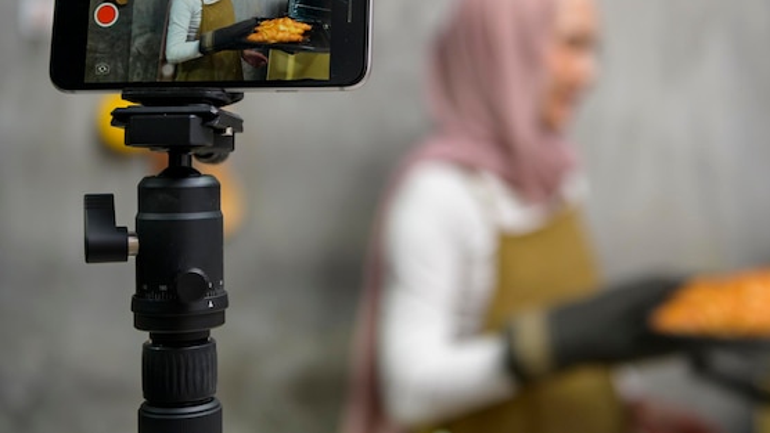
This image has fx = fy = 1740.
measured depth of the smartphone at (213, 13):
77 cm
